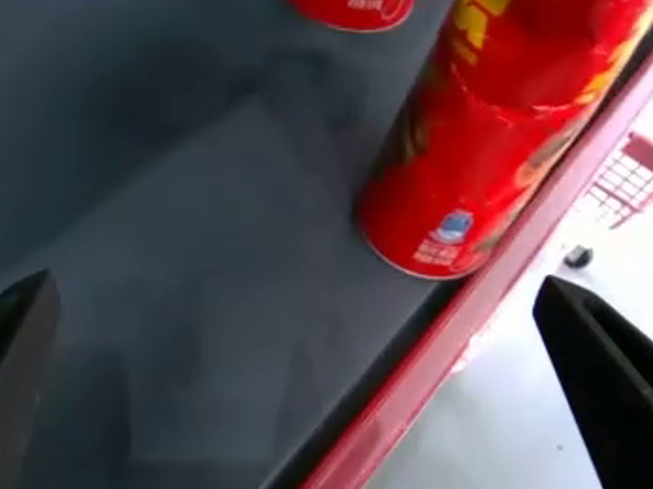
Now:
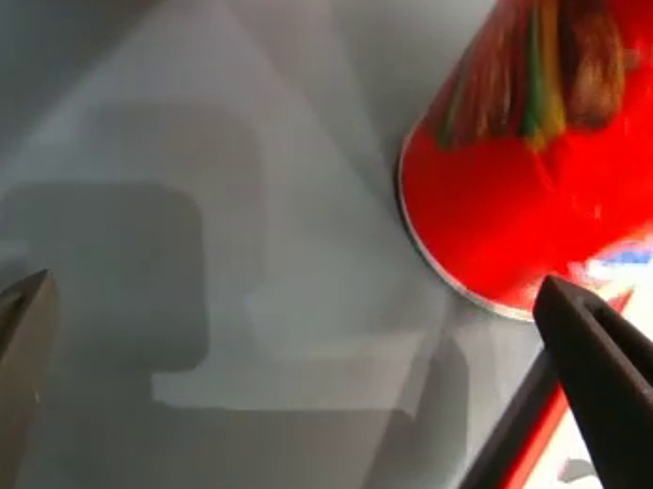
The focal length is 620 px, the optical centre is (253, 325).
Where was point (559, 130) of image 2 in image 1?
[421, 160]
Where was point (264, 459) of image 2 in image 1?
[273, 323]
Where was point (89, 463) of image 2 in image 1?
[179, 315]
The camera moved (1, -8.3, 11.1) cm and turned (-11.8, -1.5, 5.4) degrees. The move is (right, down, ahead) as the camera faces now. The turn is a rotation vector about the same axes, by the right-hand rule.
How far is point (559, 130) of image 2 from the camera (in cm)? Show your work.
Match in image 1: (421, 160)
Lens distortion: small
Without the rotation = (421, 160) rotated by (11.8, 1.5, -5.4) degrees = (429, -7)
Disparity in y = -7 - 130 = -137 px
Pixels from centre = -7 - 325 = -332 px
Depth = (focal length * move down - pixels from centre * move ahead) / disparity = (620 * (-8.3) - (-332) * 11.1) / (-137) = (-5146 - (-3685.2)) / (-137) = -1460.8 / (-137) = 10.7 cm
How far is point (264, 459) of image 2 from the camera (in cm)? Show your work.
Match in image 1: (273, 323)
Lens distortion: small
Without the rotation = (273, 323) rotated by (11.8, 1.5, -5.4) degrees = (284, 191)
Disparity in y = 191 - 459 = -268 px
Pixels from centre = 191 - 325 = -134 px
Depth = (focal length * move down - pixels from centre * move ahead) / disparity = (620 * (-8.3) - (-134) * 11.1) / (-268) = (-5146 - (-1487.4)) / (-268) = -3658.6 / (-268) = 13.7 cm
